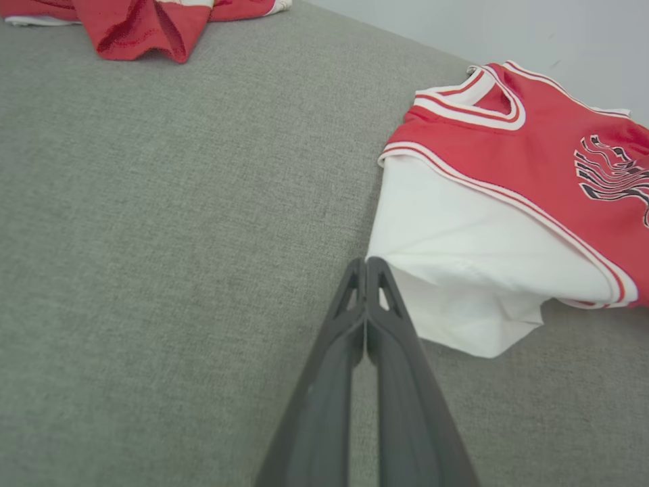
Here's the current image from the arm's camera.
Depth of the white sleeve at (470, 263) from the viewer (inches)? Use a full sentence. Along the camera's viewing axis, the white sleeve at (470, 263) is 5.6 in out.
